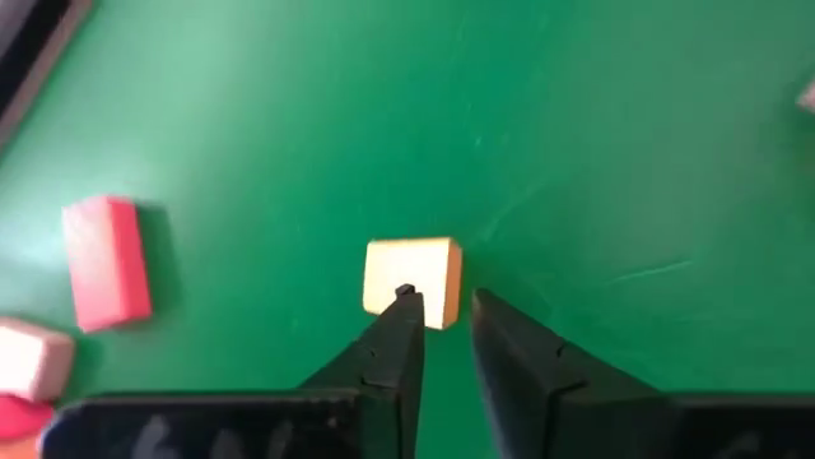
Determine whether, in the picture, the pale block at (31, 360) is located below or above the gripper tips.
The pale block at (31, 360) appears below the gripper tips in the picture.
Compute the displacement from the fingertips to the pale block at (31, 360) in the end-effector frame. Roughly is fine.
Should be 21 centimeters left, 8 centimeters down and 8 centimeters forward.
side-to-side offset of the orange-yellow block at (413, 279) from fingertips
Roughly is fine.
1 centimeter left to line up with the orange-yellow block at (413, 279).
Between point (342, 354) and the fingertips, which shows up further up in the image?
The fingertips are further up in the image.
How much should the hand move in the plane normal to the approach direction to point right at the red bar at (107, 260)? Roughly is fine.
The sideways and vertical offset from the gripper's axis to the red bar at (107, 260) is 17 centimeters left and 3 centimeters down.
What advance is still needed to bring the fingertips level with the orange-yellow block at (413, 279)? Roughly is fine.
5 centimeters in the pointing direction.
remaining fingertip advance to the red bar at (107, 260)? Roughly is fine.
10 centimeters ahead.
